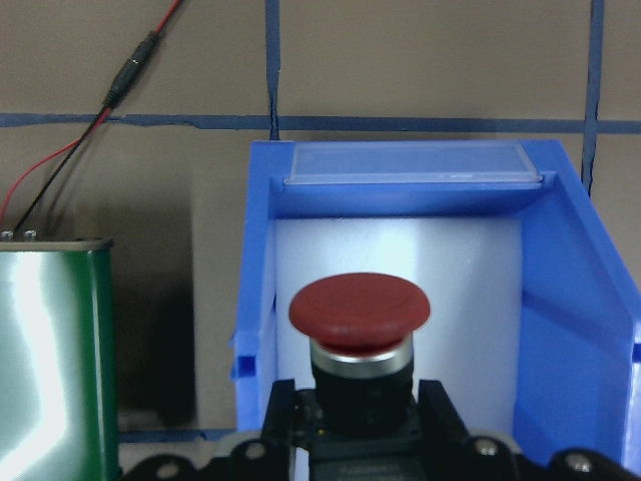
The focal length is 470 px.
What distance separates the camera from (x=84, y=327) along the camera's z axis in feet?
0.92

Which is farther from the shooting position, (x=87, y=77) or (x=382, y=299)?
(x=87, y=77)

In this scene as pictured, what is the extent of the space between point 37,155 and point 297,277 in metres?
0.21

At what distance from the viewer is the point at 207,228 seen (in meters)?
0.35

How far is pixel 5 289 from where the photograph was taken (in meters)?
0.27

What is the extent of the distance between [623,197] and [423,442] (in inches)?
12.43

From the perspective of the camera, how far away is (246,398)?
0.22 m

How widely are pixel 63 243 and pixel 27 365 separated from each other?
0.08 metres

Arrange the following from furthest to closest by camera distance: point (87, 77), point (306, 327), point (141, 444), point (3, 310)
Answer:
1. point (141, 444)
2. point (87, 77)
3. point (3, 310)
4. point (306, 327)

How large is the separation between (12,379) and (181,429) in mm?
131

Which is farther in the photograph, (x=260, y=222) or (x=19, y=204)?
(x=19, y=204)

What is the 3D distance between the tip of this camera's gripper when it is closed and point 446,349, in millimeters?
191

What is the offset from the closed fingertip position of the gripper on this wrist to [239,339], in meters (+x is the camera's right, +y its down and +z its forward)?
(-0.050, -0.012, 0.055)

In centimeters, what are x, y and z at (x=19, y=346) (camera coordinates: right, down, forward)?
(-18.1, 6.3, 27.7)

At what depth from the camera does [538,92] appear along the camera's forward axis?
347 millimetres

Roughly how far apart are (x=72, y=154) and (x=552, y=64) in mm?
358

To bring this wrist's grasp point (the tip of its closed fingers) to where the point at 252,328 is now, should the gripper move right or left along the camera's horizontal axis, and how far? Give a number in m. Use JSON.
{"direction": "left", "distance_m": 0.044}

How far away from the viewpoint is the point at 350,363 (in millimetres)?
129

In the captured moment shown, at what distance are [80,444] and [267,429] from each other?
223 mm

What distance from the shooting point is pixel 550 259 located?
0.970 feet

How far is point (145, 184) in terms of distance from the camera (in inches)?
13.38

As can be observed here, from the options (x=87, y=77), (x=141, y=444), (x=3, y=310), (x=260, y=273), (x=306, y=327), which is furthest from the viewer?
(x=141, y=444)

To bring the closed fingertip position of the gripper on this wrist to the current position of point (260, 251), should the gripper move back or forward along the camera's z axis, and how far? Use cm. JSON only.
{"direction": "forward", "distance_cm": 8.3}

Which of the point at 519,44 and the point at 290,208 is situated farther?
the point at 519,44

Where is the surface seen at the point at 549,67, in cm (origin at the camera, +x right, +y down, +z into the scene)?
(16.9, -12.9, 34.6)

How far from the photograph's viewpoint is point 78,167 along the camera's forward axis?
13.22 inches

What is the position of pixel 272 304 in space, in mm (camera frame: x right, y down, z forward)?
(-32, 41, 301)
